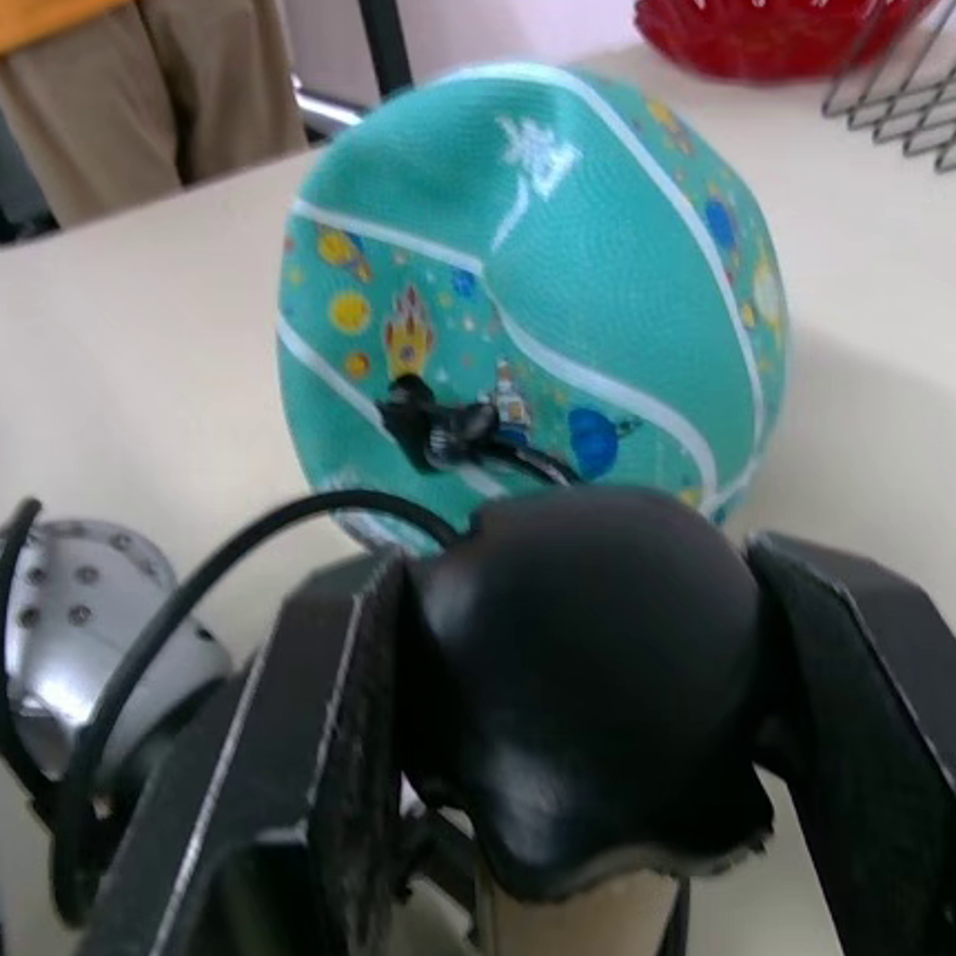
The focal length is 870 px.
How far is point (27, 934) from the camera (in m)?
0.257
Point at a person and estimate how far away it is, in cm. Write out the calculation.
Position in the image: (120, 56)
Endpoints: (0, 108), (288, 56)
Size in the image = √((288 − 0)² + (108 − 56)²) = 293 px
Real size ≈ 35.4 cm
Depth = focal length × real size / size in the image = 870 × 35.4 / 293 = 105.1 cm
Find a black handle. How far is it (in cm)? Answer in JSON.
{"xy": [584, 657], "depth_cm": 7.8}
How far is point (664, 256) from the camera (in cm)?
22.4
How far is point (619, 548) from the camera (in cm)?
8.5
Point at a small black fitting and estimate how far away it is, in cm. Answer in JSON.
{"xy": [446, 424], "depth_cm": 25.1}
